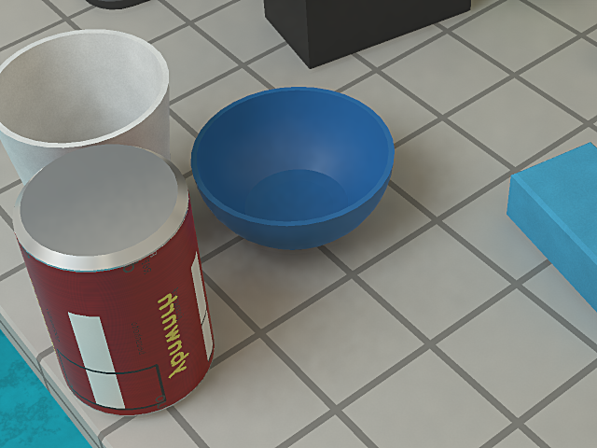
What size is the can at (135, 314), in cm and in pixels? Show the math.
Real span ≈ 12.6 cm
Edges: (80, 148), (166, 407)
Span in pixels = sqrt((166 - 80)^2 + (407 - 148)^2) = 273 px
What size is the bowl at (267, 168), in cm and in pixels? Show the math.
Real span ≈ 10.2 cm
Edges: (191, 168), (392, 168)
Span in pixels = 392 - 191 = 201 px
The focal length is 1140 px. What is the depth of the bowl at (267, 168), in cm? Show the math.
Depth = focal length * real span / span in pixels = 1140 * 10.2 / 201 = 57.9 cm
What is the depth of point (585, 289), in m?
0.559
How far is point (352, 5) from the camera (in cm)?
68.1
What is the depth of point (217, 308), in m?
0.574
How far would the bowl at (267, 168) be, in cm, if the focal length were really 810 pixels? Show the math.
Depth = focal length * real span / span in pixels = 810 * 10.2 / 201 = 41.1 cm
